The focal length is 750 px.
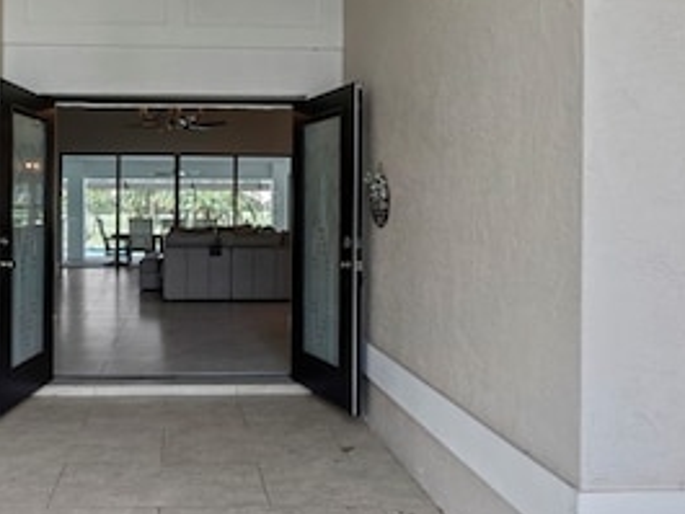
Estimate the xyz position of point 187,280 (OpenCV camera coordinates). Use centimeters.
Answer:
(-208, 30, 975)

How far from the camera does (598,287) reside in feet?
7.19

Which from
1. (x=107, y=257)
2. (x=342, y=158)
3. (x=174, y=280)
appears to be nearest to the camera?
(x=342, y=158)

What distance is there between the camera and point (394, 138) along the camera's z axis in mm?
3829

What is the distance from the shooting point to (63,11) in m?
4.53

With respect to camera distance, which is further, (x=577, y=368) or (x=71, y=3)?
(x=71, y=3)

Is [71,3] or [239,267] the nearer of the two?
[71,3]

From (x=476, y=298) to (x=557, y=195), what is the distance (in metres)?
0.66

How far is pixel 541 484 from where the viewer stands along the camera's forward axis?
2418 mm

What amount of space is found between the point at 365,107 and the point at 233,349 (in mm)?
2925

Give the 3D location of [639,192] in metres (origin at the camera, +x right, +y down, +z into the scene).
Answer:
(0.77, -0.18, 2.21)

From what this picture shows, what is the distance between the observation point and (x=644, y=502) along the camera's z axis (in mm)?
2262

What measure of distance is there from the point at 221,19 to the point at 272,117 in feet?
28.3

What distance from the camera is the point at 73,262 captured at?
593 inches

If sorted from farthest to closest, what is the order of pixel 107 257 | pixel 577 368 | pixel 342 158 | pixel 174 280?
pixel 107 257
pixel 174 280
pixel 342 158
pixel 577 368

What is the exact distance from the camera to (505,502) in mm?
2658

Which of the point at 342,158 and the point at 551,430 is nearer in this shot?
the point at 551,430

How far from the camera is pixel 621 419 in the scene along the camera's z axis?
7.37 feet

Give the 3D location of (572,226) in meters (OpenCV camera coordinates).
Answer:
(0.60, -0.09, 2.21)

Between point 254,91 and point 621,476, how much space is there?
131 inches

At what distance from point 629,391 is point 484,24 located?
1.30m

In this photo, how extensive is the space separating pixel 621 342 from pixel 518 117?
748 mm

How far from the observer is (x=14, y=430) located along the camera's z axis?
3.98 m
